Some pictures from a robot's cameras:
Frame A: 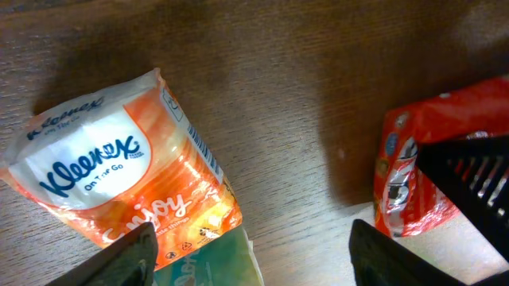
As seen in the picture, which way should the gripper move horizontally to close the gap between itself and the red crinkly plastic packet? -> right
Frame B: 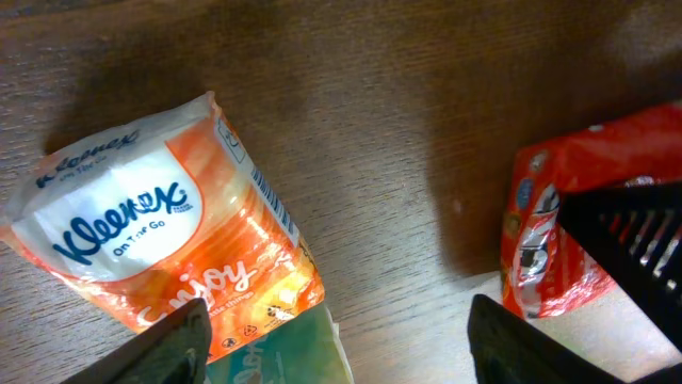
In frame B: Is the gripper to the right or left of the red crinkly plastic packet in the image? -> left
